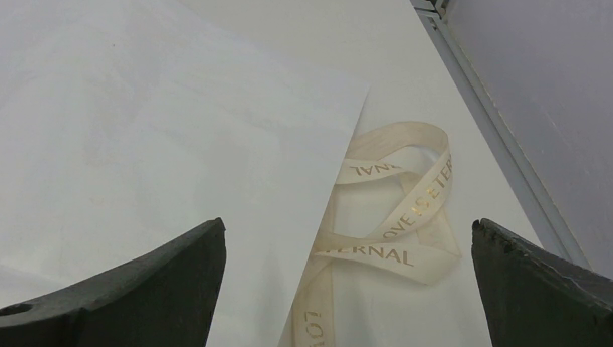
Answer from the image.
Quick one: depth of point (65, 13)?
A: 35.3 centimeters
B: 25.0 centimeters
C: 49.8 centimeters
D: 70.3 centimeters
A
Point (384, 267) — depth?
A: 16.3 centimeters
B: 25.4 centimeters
B
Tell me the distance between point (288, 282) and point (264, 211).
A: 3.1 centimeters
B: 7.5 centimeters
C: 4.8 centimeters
C
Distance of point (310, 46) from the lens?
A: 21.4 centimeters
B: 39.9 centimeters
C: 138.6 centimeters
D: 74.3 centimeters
B
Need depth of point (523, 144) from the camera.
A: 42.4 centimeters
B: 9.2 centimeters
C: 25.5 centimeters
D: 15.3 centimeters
A
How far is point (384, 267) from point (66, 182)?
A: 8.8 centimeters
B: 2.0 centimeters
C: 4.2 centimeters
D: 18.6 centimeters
D
